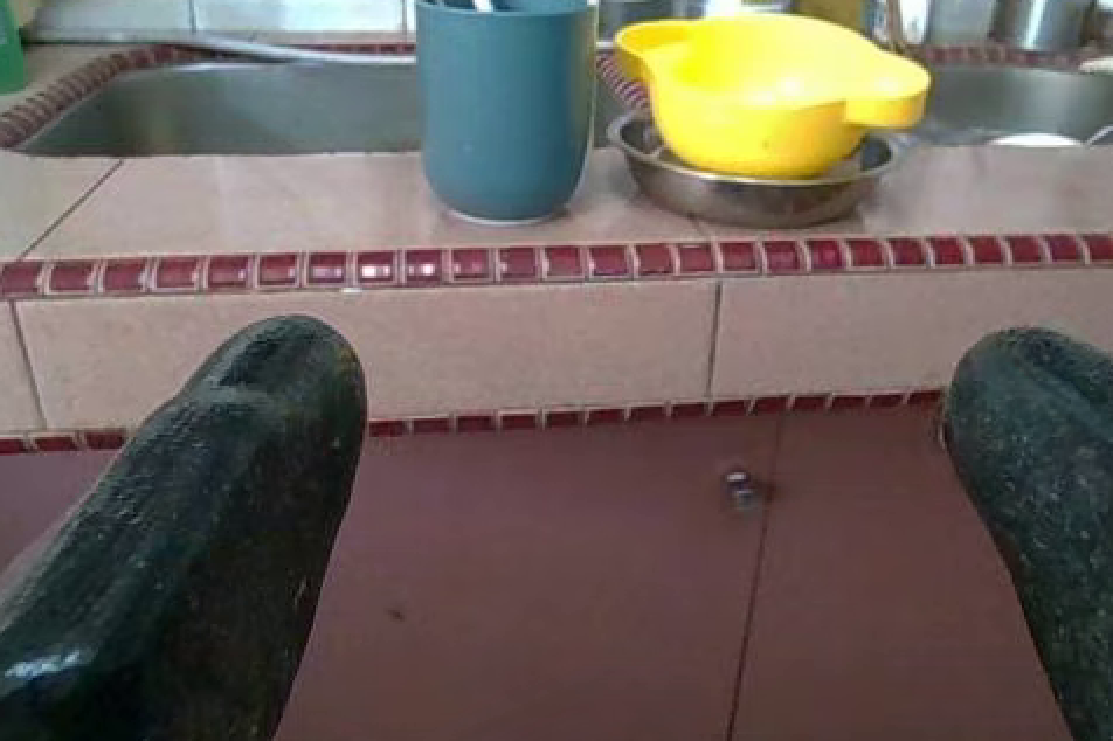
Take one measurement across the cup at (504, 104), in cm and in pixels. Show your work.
Real size ≈ 7.6 cm
Edge pixels: (419, 104), (595, 104)
Size in pixels = 595 − 419 = 176 px
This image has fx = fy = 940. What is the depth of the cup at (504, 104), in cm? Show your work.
Depth = focal length × real size / size in pixels = 940 × 7.6 / 176 = 40.6 cm
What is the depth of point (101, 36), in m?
0.780
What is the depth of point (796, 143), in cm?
40.2
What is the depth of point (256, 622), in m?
0.072
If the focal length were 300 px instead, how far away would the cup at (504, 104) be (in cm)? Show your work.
Depth = focal length × real size / size in pixels = 300 × 7.6 / 176 = 13.0 cm
